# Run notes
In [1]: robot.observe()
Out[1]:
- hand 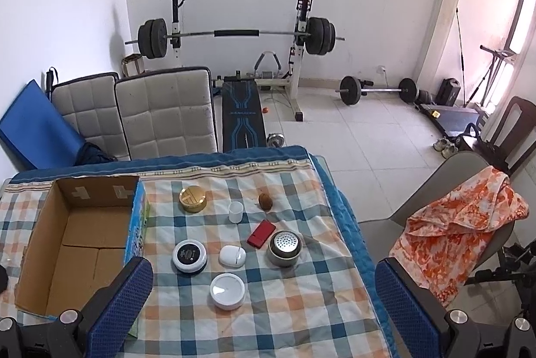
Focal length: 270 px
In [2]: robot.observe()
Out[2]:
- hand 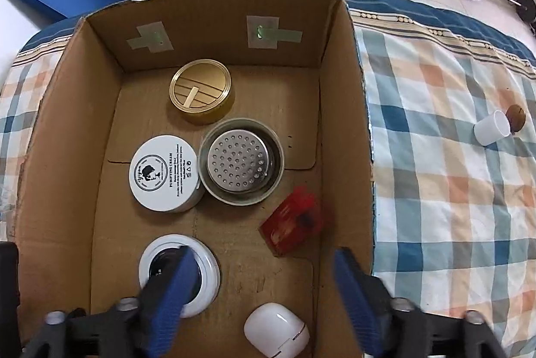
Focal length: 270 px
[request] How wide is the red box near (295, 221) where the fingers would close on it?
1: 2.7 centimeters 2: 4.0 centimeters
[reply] 2
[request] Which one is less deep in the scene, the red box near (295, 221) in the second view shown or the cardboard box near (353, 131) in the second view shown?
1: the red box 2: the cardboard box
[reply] 2
